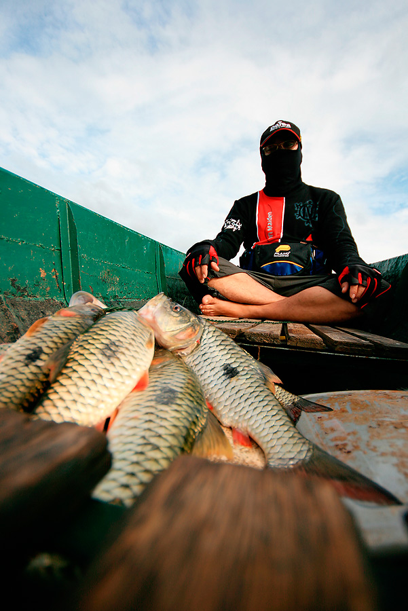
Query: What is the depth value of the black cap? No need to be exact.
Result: 1389 mm
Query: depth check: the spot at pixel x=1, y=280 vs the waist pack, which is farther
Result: the waist pack
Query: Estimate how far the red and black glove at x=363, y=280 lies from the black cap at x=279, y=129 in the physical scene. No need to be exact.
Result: 821 mm
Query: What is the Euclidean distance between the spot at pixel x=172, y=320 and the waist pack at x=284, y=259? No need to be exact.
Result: 810 mm
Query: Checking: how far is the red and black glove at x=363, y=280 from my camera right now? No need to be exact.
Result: 1012 mm
